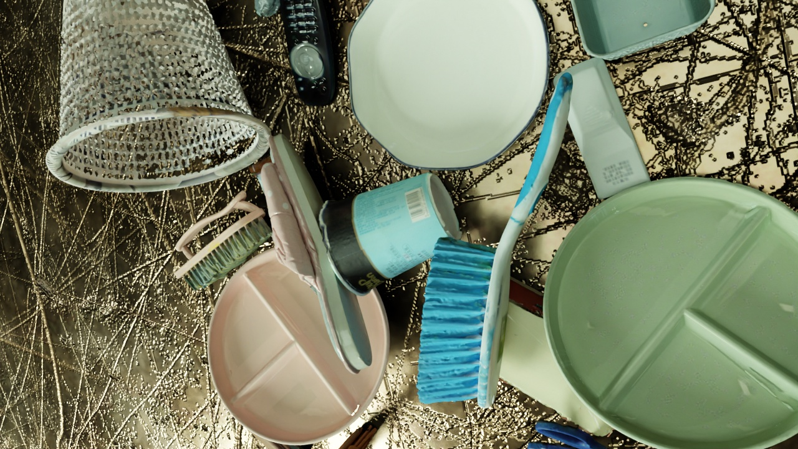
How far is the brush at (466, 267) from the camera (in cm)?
52.0
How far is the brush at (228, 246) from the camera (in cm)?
71.0
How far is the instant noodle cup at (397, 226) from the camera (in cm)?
59.6
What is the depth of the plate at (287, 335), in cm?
67.1
